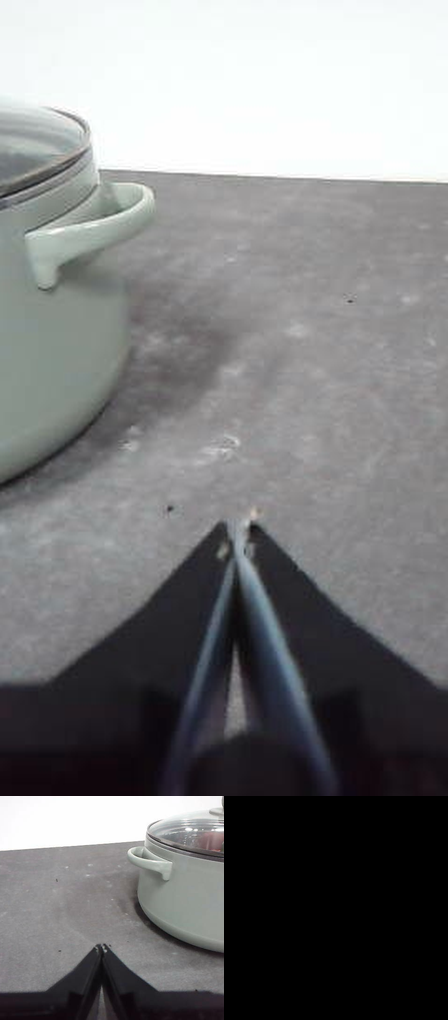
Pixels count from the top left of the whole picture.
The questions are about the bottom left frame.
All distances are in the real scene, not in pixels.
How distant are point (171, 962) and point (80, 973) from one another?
0.719 feet

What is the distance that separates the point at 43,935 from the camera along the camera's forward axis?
1.074 feet

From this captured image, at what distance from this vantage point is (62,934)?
1.078ft

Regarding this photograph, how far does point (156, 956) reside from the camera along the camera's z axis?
294 millimetres

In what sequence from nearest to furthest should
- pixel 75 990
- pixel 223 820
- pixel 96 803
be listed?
1. pixel 75 990
2. pixel 223 820
3. pixel 96 803

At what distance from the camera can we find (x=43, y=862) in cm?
60.0

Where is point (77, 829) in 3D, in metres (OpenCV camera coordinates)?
(-0.120, -0.272, 0.728)

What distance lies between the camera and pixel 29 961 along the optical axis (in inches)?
11.06

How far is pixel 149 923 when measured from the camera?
358 millimetres

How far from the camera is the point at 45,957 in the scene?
0.287m

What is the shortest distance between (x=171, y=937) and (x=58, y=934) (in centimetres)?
17.5

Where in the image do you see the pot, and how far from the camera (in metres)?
[196, 903], 0.256 metres

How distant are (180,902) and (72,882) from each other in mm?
289

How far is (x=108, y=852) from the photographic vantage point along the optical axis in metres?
0.674

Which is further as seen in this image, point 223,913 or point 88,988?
point 223,913

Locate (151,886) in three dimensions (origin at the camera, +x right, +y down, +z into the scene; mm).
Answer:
(55, -30, 302)

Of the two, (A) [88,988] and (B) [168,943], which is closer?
(A) [88,988]

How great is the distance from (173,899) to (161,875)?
0.115ft
